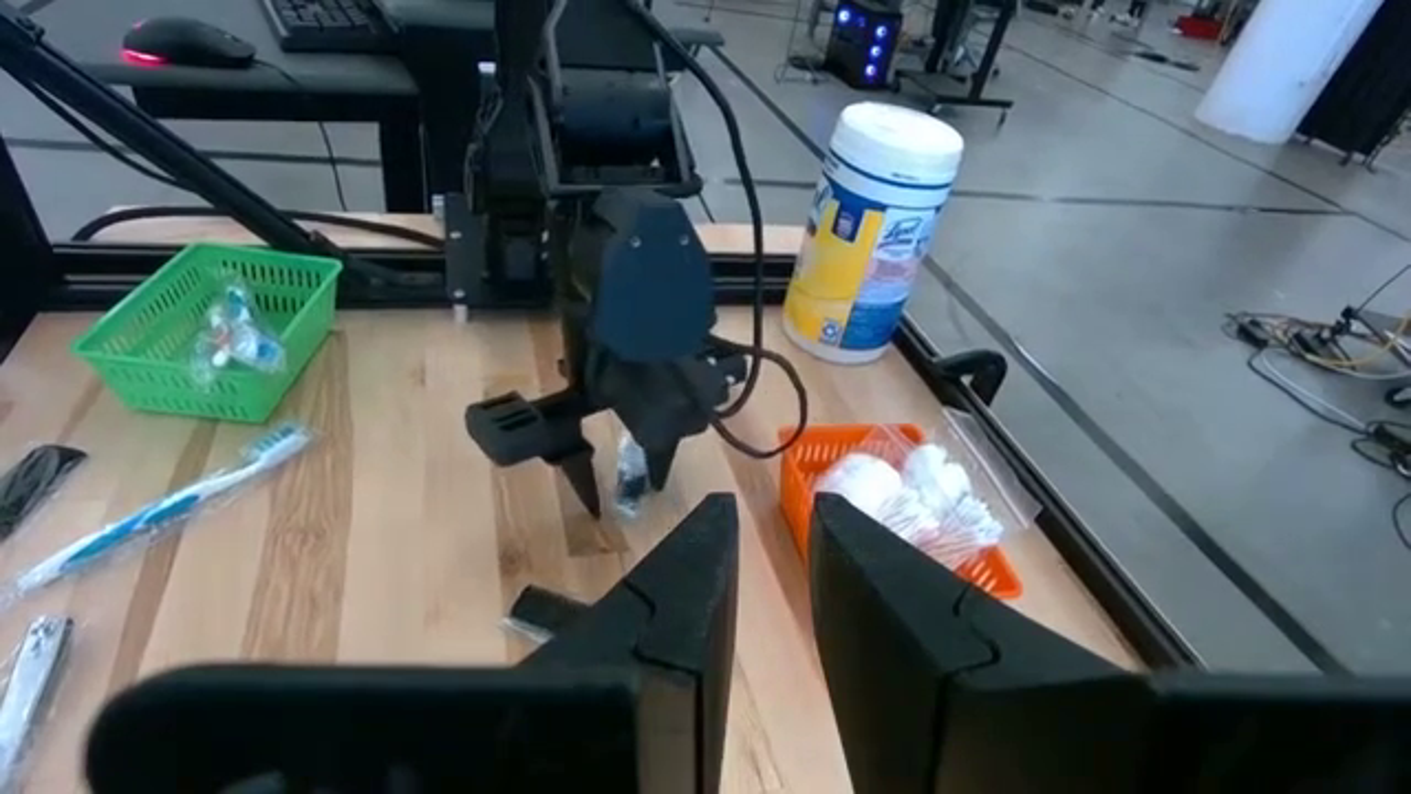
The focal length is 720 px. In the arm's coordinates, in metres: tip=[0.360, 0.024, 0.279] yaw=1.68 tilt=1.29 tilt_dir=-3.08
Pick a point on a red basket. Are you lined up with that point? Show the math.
Red basket: at (830, 440)
Going straight down, the gripper lands: below the image
Offset right in the image ~ 0.118 m
Offset up in the image ~ 0.321 m
Image right, in the arm's axes = (cos(yaw), sin(yaw)) = (cos(1.68), sin(1.68)) = (-0.109, 0.994)
Image up, in the arm's axes = (-sin(yaw), cos(yaw)) = (-0.994, -0.109)
Move = offset right * image right + offset up * image up = 0.118 * (-0.109, 0.994) + 0.321 * (-0.994, -0.109) = (-0.332, 0.082) m
Goal = tip + move = (0.360, 0.024) + (-0.332, 0.082) = (0.028, 0.106) m
Distance to move = sqrt((-0.332)**2 + 0.082**2) = 0.342 m
Lined up (within 0.02 m)? 0.342 >= 0.02, so no
